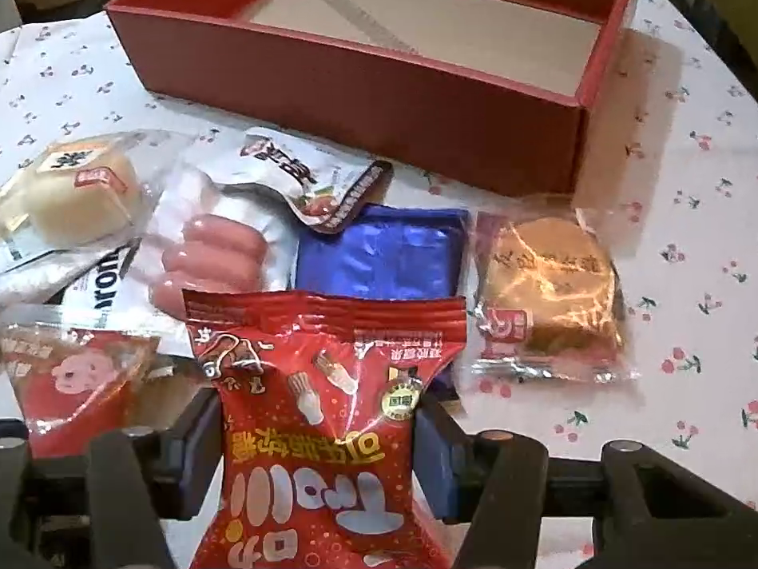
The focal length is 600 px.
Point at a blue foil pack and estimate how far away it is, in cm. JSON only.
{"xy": [378, 256], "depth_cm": 26.0}
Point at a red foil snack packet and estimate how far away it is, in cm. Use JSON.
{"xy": [330, 375], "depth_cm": 14.3}
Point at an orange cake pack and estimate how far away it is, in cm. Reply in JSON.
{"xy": [546, 294], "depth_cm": 22.1}
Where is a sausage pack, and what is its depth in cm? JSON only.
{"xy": [211, 256], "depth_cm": 26.2}
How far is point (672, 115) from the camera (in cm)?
29.5
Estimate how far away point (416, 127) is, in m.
0.28
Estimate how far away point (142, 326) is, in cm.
24.8
